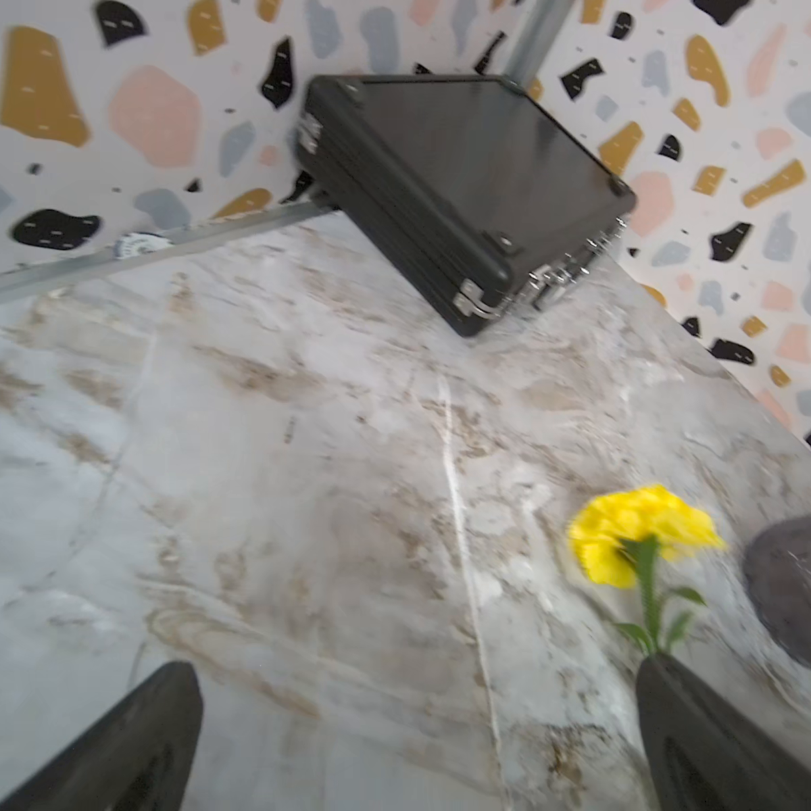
required lateral move for the black case near x=453, y=170 = Right.
up/down move to align with the black case near x=453, y=170 (tool frame) = Up: 9.1 cm.
end effector approach distance the black case near x=453, y=170 = 30.7 cm.
